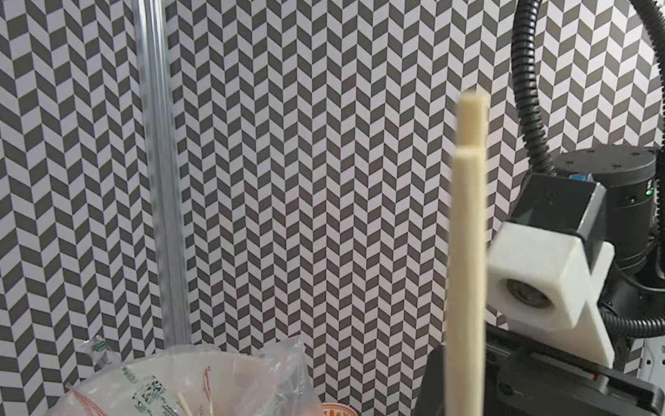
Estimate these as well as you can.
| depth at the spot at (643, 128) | 57.1 cm |
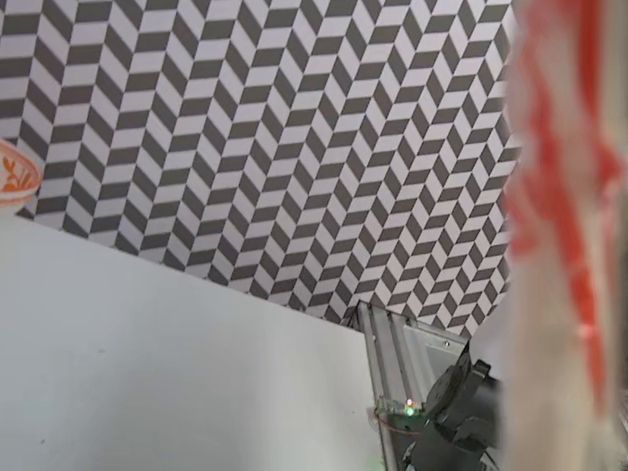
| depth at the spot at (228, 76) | 65.7 cm |
